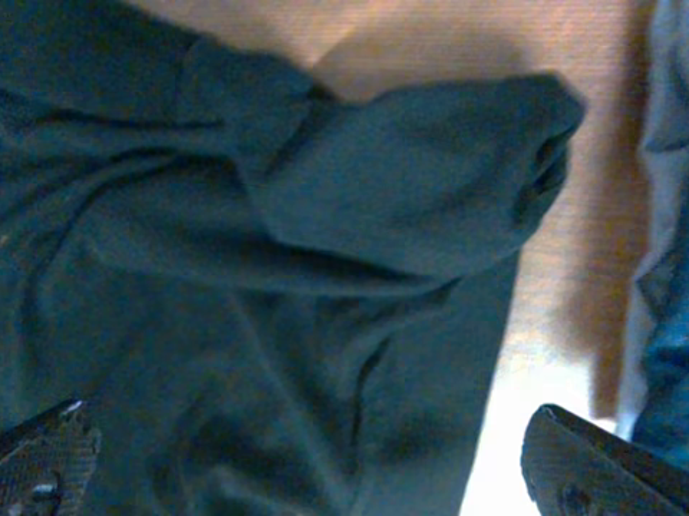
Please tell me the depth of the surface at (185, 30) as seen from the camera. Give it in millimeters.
Roughly 273 mm.

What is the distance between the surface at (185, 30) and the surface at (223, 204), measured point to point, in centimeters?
Around 10.8 cm.

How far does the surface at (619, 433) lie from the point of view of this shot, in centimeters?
It's about 23.0 cm away.

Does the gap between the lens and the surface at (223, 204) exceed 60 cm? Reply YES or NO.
NO

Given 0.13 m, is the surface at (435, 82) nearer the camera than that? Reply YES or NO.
NO

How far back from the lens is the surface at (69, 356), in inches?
Somewhere near 12.3 in.

